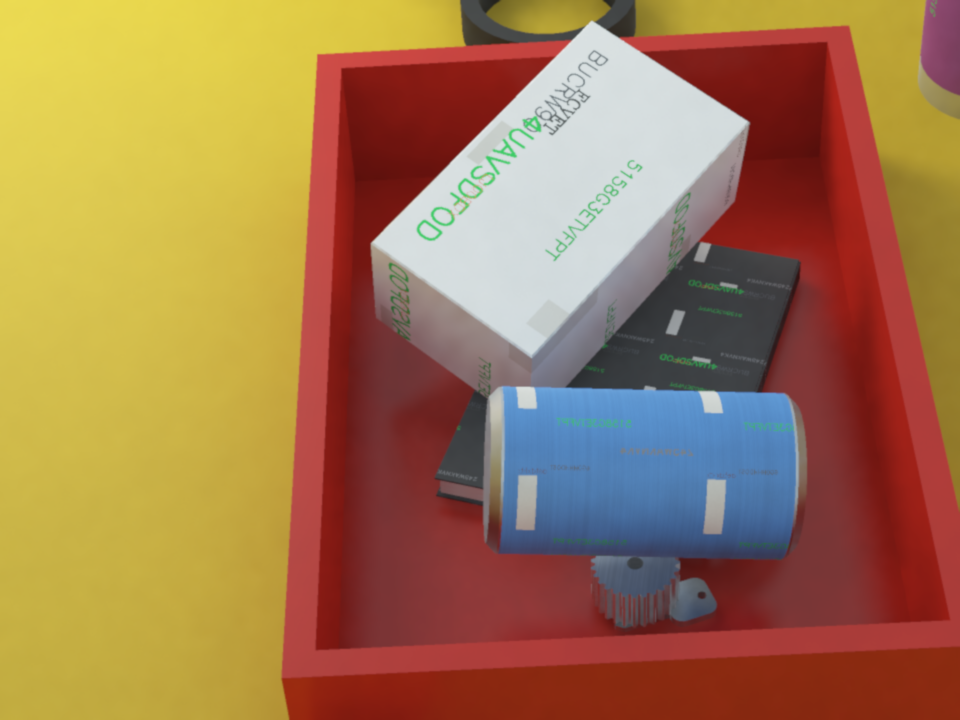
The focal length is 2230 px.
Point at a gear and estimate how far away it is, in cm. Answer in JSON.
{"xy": [635, 587], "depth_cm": 90.6}
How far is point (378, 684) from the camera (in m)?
0.825
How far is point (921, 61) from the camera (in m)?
1.156
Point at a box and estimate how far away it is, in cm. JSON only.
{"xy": [558, 218], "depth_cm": 96.4}
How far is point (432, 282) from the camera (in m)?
0.948
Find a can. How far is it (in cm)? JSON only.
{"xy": [643, 473], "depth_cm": 85.1}
